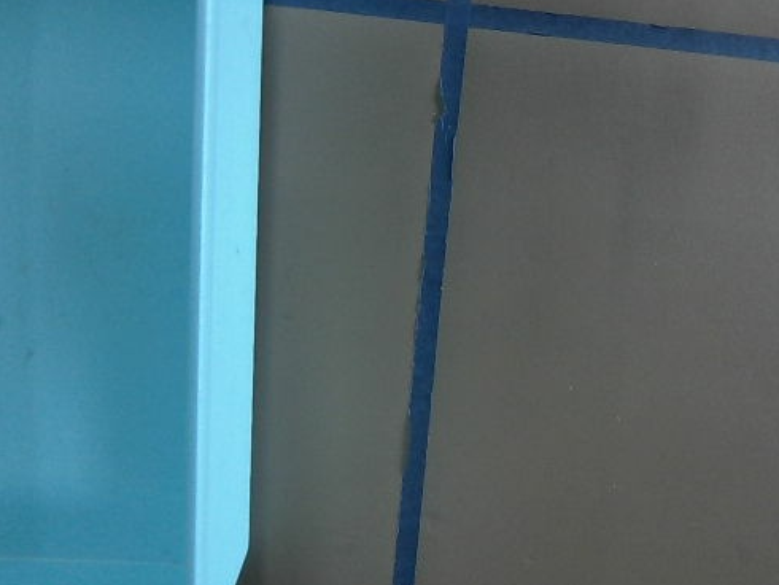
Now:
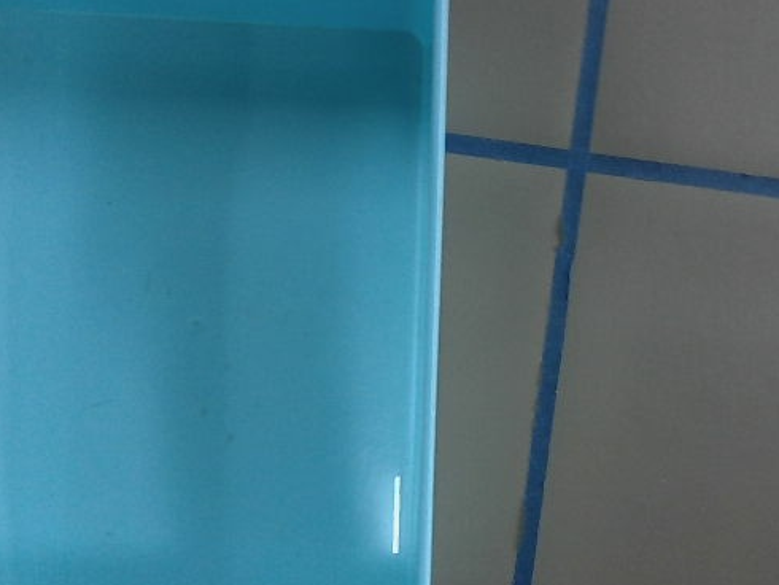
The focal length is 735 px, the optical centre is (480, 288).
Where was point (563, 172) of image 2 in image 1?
[441, 27]
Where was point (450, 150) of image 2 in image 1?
[304, 3]
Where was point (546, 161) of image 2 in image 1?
[419, 15]
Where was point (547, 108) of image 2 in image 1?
out of view
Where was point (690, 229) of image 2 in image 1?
[593, 92]
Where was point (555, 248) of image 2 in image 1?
[434, 119]
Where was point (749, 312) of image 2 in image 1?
[665, 189]
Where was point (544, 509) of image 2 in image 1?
[434, 425]
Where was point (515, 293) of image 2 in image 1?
[390, 173]
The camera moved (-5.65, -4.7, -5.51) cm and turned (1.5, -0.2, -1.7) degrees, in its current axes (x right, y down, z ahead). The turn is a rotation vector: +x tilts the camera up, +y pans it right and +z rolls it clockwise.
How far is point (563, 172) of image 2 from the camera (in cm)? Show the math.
In image 1: (441, 27)
Lens distortion: small
Without the rotation = (441, 27) rotated by (-1.5, 0.2, 1.7) degrees = (451, 48)
Disparity in y = 48 − 172 = -124 px
Pixels from centre = 48 − 288 = -240 px
Depth = (focal length × move down − pixels from centre × move ahead) ÷ disparity = (735 × (-4.7) − (-240) × (-5.51)) ÷ (-124) = (-3454.5 − 1322.4) ÷ (-124) = -4776.9 ÷ (-124) = 38.5 cm
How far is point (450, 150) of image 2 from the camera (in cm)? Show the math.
In image 1: (304, 3)
Lens distortion: small
Without the rotation = (304, 3) rotated by (-1.5, 0.2, 1.7) degrees = (317, 20)
Disparity in x = 317 − 450 = -133 px
Pixels from centre = 317 − 480 = -163 px
Depth = (focal length × move right − pixels from centre × move ahead) ÷ disparity = (735 × (-5.65) − (-163) × (-5.51)) ÷ (-133) = (-4152.75 − 898.13) ÷ (-133) = -5050.88 ÷ (-133) = 38.0 cm
